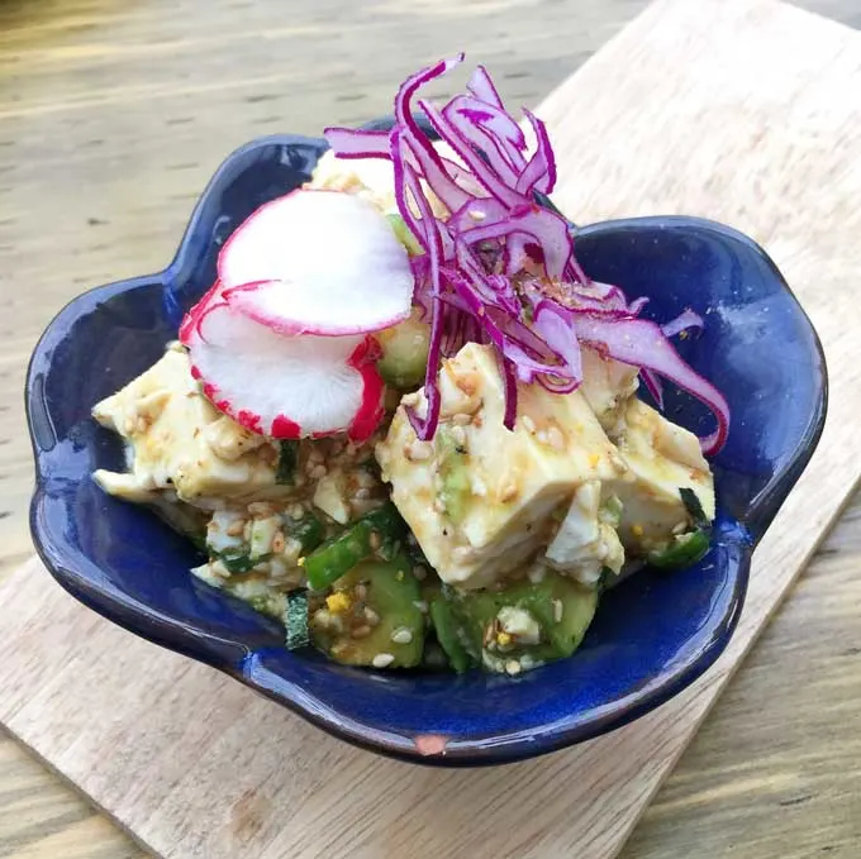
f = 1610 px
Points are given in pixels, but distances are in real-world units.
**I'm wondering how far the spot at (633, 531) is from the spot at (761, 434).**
approx. 3.0 centimeters

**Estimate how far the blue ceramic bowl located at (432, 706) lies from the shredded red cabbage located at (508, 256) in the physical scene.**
approx. 7.4 centimeters

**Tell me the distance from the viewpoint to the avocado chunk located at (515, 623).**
approx. 25.4 centimeters

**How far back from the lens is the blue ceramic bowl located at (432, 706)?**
approx. 25.3 centimeters

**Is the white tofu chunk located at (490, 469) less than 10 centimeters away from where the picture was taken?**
no

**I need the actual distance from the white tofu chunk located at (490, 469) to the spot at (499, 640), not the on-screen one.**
approx. 2.9 centimeters

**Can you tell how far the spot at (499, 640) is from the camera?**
approx. 25.6 centimeters

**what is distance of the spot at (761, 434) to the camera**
approx. 27.4 centimeters

